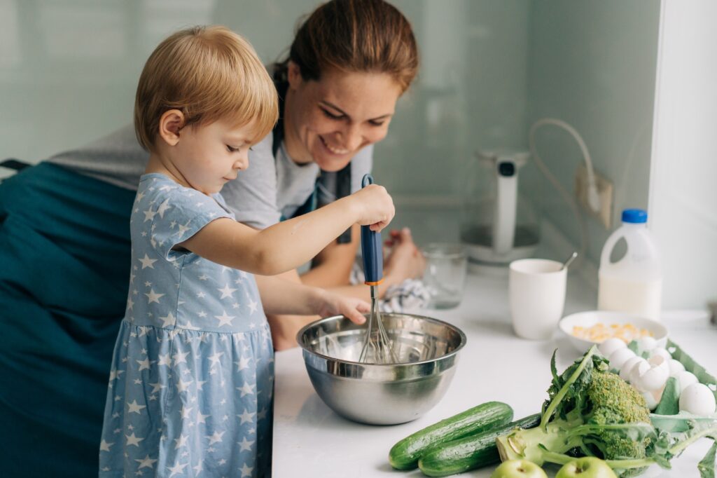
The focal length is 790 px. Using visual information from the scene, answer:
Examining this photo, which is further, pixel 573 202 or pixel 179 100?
pixel 573 202

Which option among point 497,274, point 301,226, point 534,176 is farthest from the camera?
point 534,176

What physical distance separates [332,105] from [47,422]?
2.33ft

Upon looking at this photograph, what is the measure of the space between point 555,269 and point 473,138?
2.80 feet

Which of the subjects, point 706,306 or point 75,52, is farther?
point 75,52

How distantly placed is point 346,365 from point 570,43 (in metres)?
1.18

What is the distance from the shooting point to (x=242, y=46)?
1030mm

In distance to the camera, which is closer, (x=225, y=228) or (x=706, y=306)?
(x=225, y=228)

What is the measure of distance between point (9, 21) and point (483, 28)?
1227 millimetres

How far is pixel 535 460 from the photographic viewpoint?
846mm

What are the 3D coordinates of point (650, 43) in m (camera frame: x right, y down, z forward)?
(0.51, -0.34, 1.37)

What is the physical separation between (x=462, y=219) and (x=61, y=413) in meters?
1.16

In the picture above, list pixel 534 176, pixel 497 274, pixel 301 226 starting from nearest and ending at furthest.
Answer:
pixel 301 226, pixel 497 274, pixel 534 176

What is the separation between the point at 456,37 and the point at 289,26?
44 centimetres

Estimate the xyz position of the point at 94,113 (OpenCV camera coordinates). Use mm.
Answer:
(-692, -328, 2062)

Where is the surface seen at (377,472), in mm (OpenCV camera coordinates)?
(21, 265, 892)

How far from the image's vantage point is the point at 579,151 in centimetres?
180

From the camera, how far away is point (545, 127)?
2035 mm

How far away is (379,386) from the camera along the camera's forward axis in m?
0.94

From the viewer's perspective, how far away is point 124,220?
1.42 metres

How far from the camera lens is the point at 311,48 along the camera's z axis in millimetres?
1305

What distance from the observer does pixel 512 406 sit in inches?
41.5

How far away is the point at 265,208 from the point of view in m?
1.32
